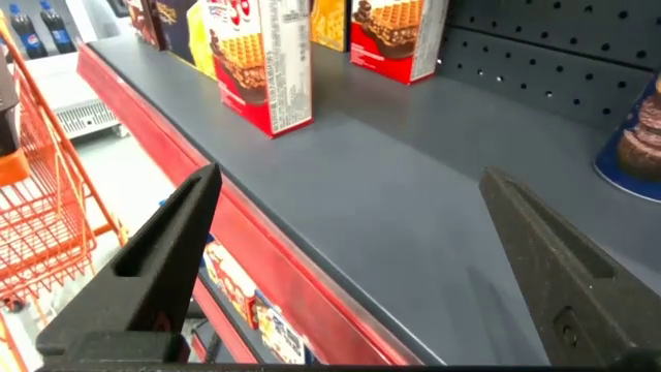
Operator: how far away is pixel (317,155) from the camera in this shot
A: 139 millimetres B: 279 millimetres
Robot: B
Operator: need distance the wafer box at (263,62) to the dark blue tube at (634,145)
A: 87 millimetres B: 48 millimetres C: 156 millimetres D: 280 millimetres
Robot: D
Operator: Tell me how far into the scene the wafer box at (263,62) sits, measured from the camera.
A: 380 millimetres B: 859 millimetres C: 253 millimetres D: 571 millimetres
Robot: C
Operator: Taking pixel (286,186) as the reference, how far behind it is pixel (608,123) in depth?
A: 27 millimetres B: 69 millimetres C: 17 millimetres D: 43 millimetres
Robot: B
